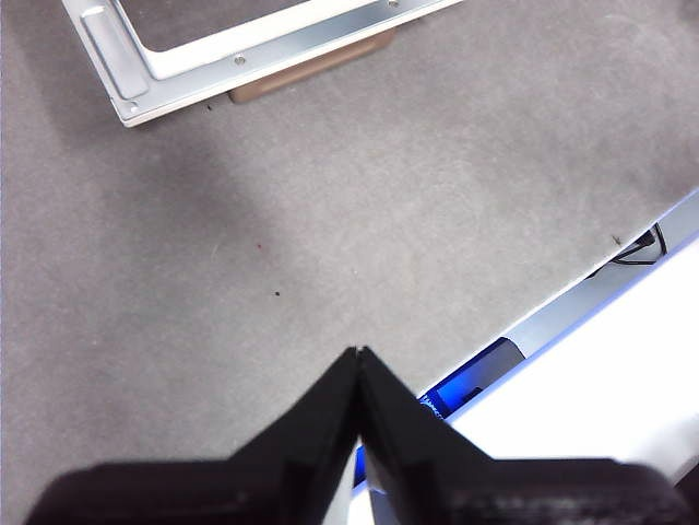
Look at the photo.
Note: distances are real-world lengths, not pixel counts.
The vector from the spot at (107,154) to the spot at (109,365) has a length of 14.3 cm.
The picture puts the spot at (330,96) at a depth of 38.2 cm.
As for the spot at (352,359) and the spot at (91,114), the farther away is the spot at (91,114).
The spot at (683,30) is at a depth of 45.7 cm.
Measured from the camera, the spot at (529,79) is 41.5 cm away.
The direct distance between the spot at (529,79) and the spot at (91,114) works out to 33.9 cm.
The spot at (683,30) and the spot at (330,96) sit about 34.1 cm from each other.
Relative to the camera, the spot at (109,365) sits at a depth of 31.1 cm.
